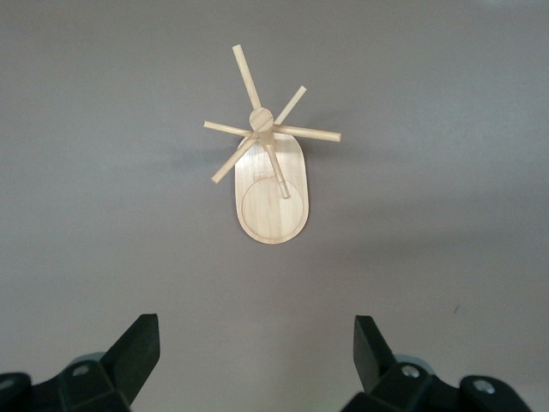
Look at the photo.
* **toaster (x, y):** not in the image
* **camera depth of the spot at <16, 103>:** 62 cm
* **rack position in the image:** <262, 120>
